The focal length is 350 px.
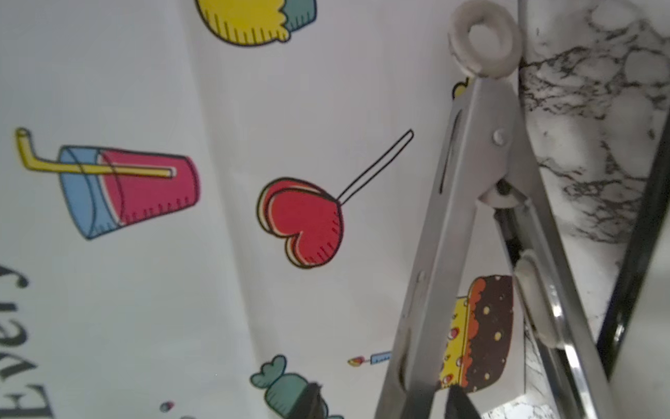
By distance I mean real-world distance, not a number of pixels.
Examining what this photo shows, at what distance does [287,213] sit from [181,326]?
0.045 m

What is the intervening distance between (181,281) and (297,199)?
0.040 metres

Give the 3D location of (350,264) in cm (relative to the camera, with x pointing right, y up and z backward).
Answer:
(0.6, -1.8, -12.1)

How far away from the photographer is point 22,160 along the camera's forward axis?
9.9cm

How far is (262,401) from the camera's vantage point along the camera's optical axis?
0.124 meters

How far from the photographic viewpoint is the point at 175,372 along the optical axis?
0.384 ft

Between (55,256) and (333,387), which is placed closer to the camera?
(55,256)

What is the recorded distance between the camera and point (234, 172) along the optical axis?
0.352 ft

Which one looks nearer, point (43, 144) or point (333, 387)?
point (43, 144)

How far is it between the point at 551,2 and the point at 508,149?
60mm

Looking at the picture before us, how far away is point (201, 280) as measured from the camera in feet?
0.368

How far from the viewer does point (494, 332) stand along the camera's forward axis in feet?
0.463

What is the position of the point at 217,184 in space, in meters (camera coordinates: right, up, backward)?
(-0.033, 0.007, -0.107)

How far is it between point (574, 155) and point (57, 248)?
156 mm

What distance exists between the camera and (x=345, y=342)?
0.127 m

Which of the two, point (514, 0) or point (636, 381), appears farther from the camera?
point (514, 0)

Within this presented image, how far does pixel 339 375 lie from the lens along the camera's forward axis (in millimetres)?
129

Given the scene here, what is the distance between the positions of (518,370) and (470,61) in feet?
0.423

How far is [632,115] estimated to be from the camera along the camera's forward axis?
0.087m

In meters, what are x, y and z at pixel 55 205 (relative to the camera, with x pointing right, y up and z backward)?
(-0.071, 0.001, -0.101)

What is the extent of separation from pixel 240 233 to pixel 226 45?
0.050 meters
